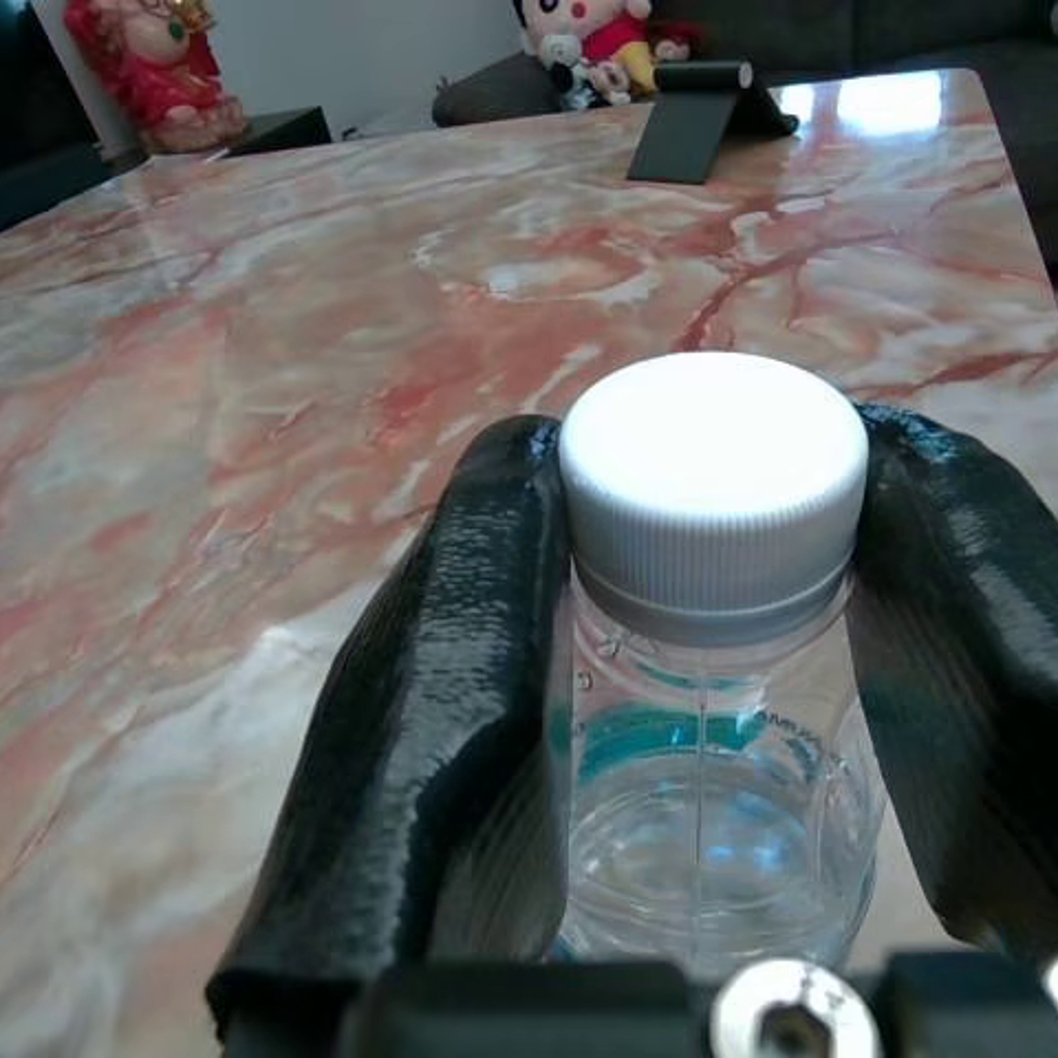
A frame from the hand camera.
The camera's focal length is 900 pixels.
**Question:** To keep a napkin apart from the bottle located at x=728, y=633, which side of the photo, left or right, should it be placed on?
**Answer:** Left

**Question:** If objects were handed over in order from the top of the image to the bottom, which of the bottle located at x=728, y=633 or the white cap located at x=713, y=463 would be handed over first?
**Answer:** The white cap

